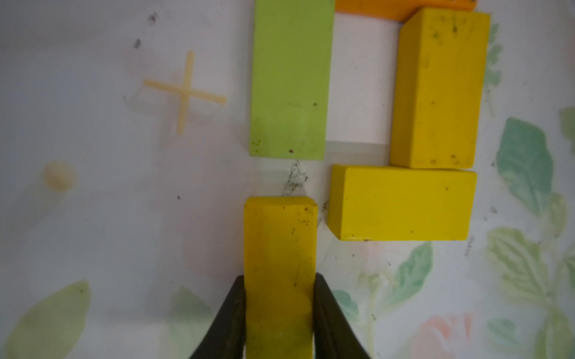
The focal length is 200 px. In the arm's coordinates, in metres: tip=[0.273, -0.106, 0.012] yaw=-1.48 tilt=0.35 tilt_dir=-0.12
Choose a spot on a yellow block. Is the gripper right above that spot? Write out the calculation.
Yellow block: at (280, 249)
Spot straight below the gripper: (281, 287)
Error right in the picture: about -0.002 m
Error up in the picture: about 0.025 m
Picture right, in the arm's axes = (cos(yaw), sin(yaw)) = (cos(-1.48), sin(-1.48)) = (0.091, -0.996)
Picture up, in the arm's axes = (-sin(yaw), cos(yaw)) = (0.996, 0.091)
Move = error right * picture right + error up * picture up = -0.002 * (0.091, -0.996) + 0.025 * (0.996, 0.091) = (0.025, 0.004) m
New position = tip + move = (0.273, -0.106) + (0.025, 0.004) = (0.298, -0.102) m
Length of the move = sqrt(0.025^2 + 0.004^2) = 0.025 m
Lined up (within 0.02 m)? 0.025 >= 0.02, so no
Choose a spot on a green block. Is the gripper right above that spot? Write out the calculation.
Green block: at (289, 78)
Spot straight below the gripper: (281, 287)
Error right in the picture: about 0.003 m
Error up in the picture: about 0.086 m
Picture right, in the arm's axes = (cos(yaw), sin(yaw)) = (cos(-1.48), sin(-1.48)) = (0.091, -0.996)
Picture up, in the arm's axes = (-sin(yaw), cos(yaw)) = (0.996, 0.091)
Move = error right * picture right + error up * picture up = 0.003 * (0.091, -0.996) + 0.086 * (0.996, 0.091) = (0.086, 0.005) m
New position = tip + move = (0.273, -0.106) + (0.086, 0.005) = (0.359, -0.101) m
Length of the move = sqrt(0.086^2 + 0.005^2) = 0.086 m
Lined up (within 0.02 m)? 0.086 >= 0.02, so no
